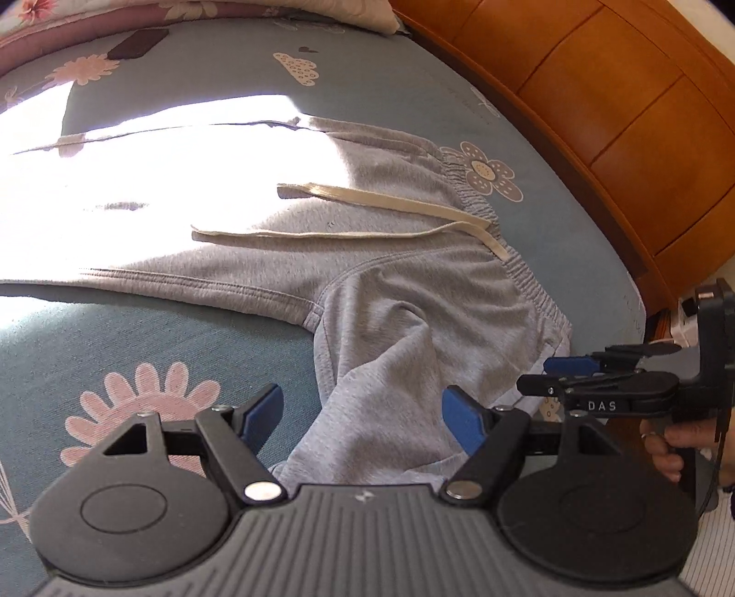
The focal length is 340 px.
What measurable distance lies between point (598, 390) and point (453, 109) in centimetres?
62.8

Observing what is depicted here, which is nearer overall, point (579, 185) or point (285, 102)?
point (285, 102)

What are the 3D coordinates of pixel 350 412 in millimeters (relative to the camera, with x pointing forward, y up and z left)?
(206, -64, 8)

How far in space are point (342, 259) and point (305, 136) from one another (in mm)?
187

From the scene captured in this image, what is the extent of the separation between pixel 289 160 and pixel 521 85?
2.256ft

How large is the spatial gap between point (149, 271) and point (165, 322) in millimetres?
44

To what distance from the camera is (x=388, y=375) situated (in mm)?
234

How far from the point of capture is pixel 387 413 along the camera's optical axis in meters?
0.214

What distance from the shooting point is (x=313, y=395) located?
0.840 feet

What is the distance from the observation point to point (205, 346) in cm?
24.2

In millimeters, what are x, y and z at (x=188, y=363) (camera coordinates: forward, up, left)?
(231, -41, 131)

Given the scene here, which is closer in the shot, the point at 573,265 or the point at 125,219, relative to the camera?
the point at 125,219

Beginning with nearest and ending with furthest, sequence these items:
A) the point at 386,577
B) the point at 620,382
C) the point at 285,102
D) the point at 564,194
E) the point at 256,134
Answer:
the point at 386,577 → the point at 620,382 → the point at 256,134 → the point at 285,102 → the point at 564,194

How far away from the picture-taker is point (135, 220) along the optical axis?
0.256 m

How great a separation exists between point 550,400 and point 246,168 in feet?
1.407

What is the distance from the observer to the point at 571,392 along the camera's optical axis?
0.209 m

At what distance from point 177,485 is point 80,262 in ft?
0.876

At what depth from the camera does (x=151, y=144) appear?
297 mm

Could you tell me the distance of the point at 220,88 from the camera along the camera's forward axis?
1.255 feet

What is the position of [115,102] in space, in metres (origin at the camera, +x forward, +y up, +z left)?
(0.306, 0.278, 0.333)

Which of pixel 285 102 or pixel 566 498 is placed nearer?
pixel 566 498

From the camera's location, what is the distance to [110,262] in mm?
228

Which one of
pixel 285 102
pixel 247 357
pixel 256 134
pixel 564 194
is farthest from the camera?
pixel 564 194
